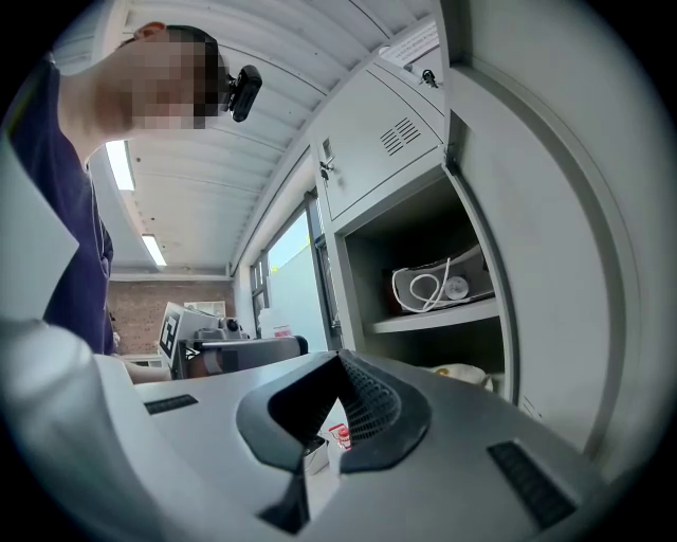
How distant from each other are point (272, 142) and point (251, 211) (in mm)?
1193

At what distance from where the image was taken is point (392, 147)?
0.23m

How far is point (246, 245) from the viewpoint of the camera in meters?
2.71

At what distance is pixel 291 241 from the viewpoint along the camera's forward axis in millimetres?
2158

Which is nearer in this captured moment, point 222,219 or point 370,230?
point 370,230

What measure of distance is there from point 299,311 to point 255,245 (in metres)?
1.57

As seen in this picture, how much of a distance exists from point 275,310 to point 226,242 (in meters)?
2.43

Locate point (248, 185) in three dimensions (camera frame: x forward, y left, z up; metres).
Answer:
(1.739, 1.164, 1.088)

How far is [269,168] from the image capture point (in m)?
1.61

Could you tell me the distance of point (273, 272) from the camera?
250.6cm

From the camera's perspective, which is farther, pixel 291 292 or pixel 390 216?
pixel 291 292

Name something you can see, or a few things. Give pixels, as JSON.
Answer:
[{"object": "orange letter", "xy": [445, 372]}]

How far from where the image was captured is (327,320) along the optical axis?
140.7 cm

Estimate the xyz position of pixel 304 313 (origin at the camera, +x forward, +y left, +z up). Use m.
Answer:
(1.805, 0.410, -0.499)

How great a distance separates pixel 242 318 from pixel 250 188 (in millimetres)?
2556

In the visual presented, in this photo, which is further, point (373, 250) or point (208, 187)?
point (208, 187)

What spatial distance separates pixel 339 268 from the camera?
0.33m

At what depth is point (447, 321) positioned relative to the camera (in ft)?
0.72
